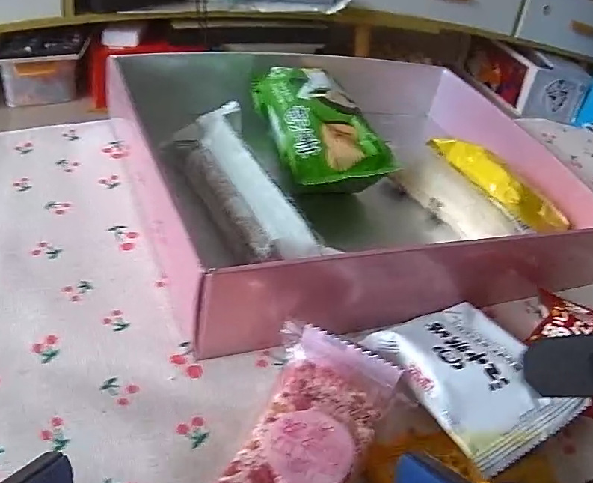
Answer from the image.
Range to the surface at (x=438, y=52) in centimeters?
152.6 centimeters
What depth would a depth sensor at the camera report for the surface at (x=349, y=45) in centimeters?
123.5 centimeters
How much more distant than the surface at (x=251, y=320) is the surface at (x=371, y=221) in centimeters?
10.2 centimeters
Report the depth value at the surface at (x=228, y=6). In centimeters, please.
97.1 centimeters
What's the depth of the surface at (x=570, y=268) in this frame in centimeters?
28.0 centimeters
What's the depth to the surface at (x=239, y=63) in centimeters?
33.8 centimeters
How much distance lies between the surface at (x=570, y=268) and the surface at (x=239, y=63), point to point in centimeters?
22.9 centimeters
